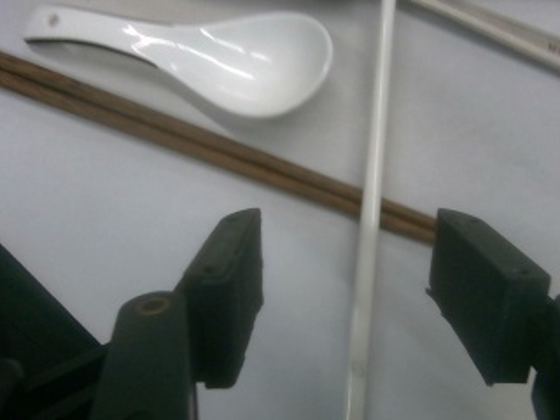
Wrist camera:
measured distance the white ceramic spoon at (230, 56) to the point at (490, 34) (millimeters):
103
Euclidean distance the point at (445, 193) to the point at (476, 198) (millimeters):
12
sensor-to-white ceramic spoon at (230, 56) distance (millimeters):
147
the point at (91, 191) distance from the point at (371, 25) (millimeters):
132
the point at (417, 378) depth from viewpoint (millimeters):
130
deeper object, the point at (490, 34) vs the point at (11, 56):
point at (11, 56)
